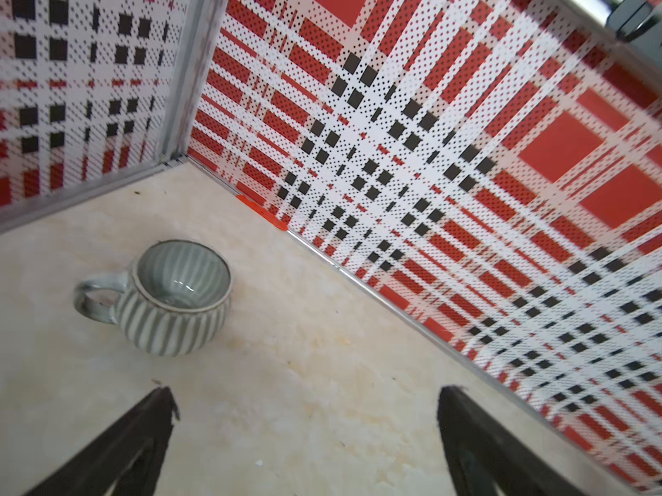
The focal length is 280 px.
**After a 40cm push forward along its pointing axis, is the end effector still shy of the grey striped mug at (177, 296)? Reply YES or NO.**
NO

**Please say whether the grey striped mug at (177, 296) lies to the right of the robot's hand. Reply YES or NO.**
NO

